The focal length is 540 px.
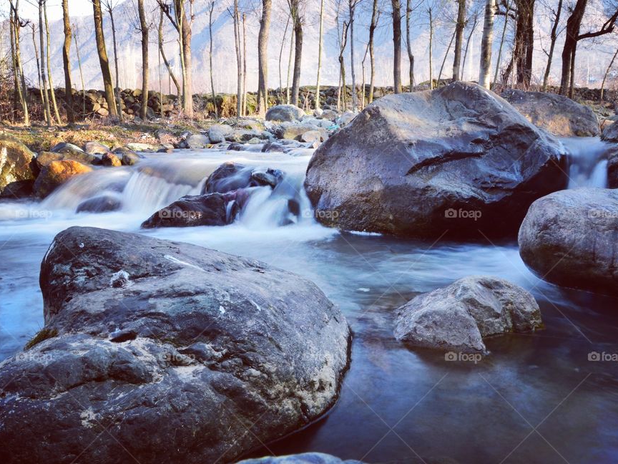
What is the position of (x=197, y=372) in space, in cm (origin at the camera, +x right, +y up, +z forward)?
(-56, -70, 271)

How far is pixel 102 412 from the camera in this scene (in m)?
2.41

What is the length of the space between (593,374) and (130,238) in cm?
341

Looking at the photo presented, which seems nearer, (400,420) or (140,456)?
(140,456)

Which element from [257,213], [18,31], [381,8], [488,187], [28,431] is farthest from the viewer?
[381,8]

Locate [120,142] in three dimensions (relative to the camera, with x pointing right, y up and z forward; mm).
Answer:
(-5950, 2835, 17031)

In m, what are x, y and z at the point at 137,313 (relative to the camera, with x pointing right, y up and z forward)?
(-0.93, -0.45, 2.94)

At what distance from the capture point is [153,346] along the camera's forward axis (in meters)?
2.73

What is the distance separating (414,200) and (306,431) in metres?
4.93

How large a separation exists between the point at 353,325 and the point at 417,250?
3014 millimetres

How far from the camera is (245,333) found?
9.70ft

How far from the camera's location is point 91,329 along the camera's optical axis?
285 cm

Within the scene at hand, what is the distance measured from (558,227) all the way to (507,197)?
2.27 meters

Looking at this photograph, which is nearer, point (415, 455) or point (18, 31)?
point (415, 455)

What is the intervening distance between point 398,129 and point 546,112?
5322 millimetres

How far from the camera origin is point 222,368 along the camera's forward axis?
2.79m

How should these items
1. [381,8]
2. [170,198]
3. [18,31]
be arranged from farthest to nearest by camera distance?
[381,8] > [18,31] > [170,198]

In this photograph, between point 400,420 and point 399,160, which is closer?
point 400,420

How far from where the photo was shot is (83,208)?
35.6ft

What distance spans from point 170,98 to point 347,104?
38.4ft

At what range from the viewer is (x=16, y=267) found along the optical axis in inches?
265

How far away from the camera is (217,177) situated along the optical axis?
1054cm

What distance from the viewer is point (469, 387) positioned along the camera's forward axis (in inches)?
136
